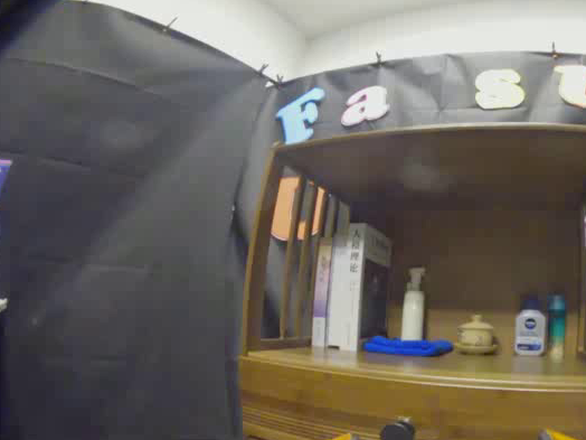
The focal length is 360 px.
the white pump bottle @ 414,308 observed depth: 69.6 cm
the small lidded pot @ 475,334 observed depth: 57.5 cm
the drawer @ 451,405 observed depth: 33.0 cm
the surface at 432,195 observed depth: 72.3 cm
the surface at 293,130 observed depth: 174.1 cm
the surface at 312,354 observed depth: 56.1 cm
